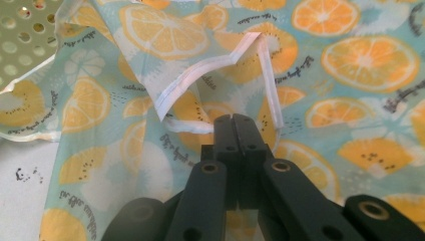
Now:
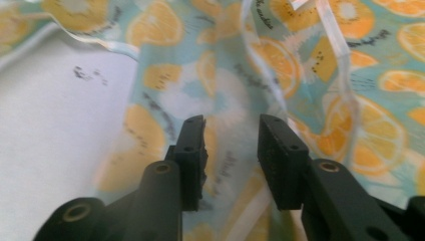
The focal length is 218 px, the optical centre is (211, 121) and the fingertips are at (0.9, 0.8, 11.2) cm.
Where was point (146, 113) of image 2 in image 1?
[65, 215]
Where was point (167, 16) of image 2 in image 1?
[91, 93]
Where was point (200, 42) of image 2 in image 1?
[126, 116]
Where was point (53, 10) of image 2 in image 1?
out of view
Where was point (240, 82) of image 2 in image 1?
[165, 156]
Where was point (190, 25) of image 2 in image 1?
[117, 97]
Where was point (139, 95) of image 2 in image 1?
[56, 197]
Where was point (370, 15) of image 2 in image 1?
[293, 43]
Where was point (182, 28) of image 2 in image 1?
[109, 101]
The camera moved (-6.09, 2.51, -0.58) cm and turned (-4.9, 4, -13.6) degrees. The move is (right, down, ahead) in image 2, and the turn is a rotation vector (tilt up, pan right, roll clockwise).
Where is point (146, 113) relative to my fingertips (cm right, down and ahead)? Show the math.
Match in image 1: (65, 215)
Lens distortion: small
Without the rotation = (65, 215) rotated by (4.9, -4, 13.6) degrees = (30, 159)
Disparity in x = 30 − 146 = -116 px
Pixels from centre = 30 − 211 = -181 px
Depth = (focal length × move right − pixels from centre × move ahead) / disparity = (218 × (-6.09) − (-181) × (-0.58)) / (-116) = (-1327.62 − 104.98) / (-116) = -1432.6 / (-116) = 12.3 cm
Right of the camera = (x − centre x) × depth / focal length = (146 − 211) × 12.3 / 218 = -3.7 cm
Down from the camera = (y − centre y) × depth / focal length = (113 − 121) × 12.3 / 218 = -0.5 cm
From the fingertips = (right, down, depth) − fingertips = (-3.7, -0.5, 12.3) − (0.9, 0.8, 11.2) = (-4.6, -1.3, 1.1) cm
Between the fingers? maybe
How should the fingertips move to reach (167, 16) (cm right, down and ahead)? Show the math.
Match in image 1: (91, 93)
Lens distortion: small
Without the rotation = (91, 93) rotated by (4.9, -4, 13.6) degrees = (81, 41)
Disparity in x = 81 − 167 = -86 px
Pixels from centre = 81 − 211 = -130 px
Depth = (focal length × move right − pixels from centre × move ahead) / disparity = (218 × (-6.09) − (-130) × (-0.58)) / (-86) = (-1327.62 − 75.4) / (-86) = -1403.02 / (-86) = 16.3 cm
Right of the camera = (x − centre x) × depth / focal length = (167 − 211) × 16.3 / 218 = -3.3 cm
Down from the camera = (y − centre y) × depth / focal length = (16 − 121) × 16.3 / 218 = -7.9 cm
From the fingertips = (right, down, depth) − fingertips = (-3.3, -7.9, 16.3) − (0.9, 0.8, 11.2) = (-4.2, -8.7, 5.1) cm
Between the fingers? no
